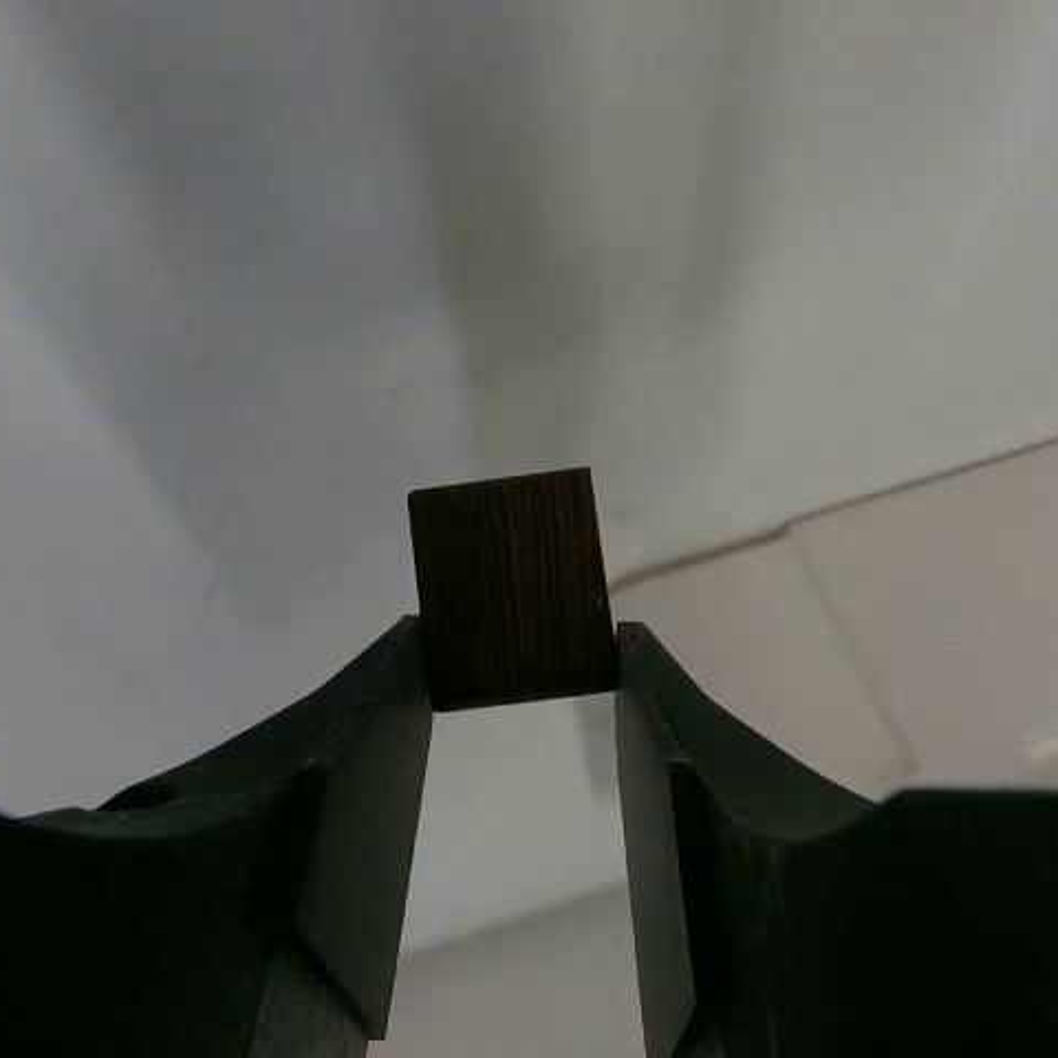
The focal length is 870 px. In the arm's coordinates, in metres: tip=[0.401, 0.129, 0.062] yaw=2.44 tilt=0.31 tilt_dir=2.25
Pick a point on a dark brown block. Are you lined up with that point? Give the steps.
Dark brown block: pixel (510, 578)
Spot straight below the gripper: (460, 439)
Offset right in the picture ≈ -0.002 m
Offset up in the picture ≈ 0.018 m, ignoring height (the point only appears below the landing spot because of the viewpoint)
Picture right, in the arm's axes = (cos(yaw), sin(yaw)) = (cos(2.44), sin(2.44)) = (-0.764, 0.645)
Picture up, in the arm's axes = (-sin(yaw), cos(yaw)) = (-0.645, -0.764)
Move = offset right · picture right + offset up · picture up = -0.002 · (-0.764, 0.645) + 0.018 · (-0.645, -0.764) = (-0.010, -0.015) m
New position = tip + move = (0.401, 0.129) + (-0.010, -0.015) = (0.391, 0.114) m
Distance to move = √((-0.010)² + (-0.015)²) = 0.018 m
Lined up (within 0.02 m)? 0.018 < 0.02, so yes
